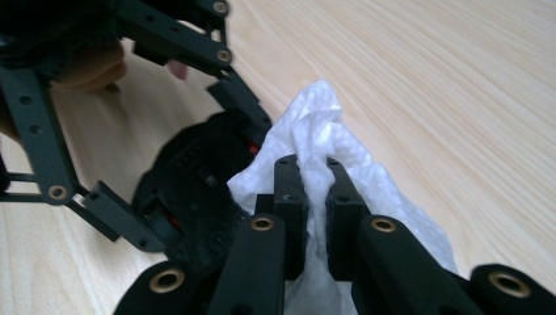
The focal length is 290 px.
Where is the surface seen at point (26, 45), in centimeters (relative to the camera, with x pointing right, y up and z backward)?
(-8.7, 3.9, -9.8)

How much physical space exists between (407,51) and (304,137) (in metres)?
0.186

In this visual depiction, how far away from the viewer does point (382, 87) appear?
20.5 cm

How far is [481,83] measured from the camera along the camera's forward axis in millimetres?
211

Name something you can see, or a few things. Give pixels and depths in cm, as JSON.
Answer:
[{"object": "crumpled white wipe", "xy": [315, 138], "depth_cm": 8.7}, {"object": "car", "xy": [198, 172], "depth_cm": 12.9}]

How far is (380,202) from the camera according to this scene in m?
0.085

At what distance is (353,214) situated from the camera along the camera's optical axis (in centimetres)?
7.0

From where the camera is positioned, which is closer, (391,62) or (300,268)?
(300,268)

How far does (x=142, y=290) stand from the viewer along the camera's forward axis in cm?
5.1

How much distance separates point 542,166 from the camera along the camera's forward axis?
0.174 metres

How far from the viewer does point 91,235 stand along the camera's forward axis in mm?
140

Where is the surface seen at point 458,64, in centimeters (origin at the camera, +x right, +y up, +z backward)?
(14.1, 7.2, -22.2)

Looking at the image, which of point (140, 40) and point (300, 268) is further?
point (140, 40)

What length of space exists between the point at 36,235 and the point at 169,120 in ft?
0.296

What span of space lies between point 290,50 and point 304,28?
32 millimetres

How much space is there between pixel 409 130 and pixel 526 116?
0.288 ft

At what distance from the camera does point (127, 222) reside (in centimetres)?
11.5

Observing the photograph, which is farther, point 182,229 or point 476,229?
point 476,229
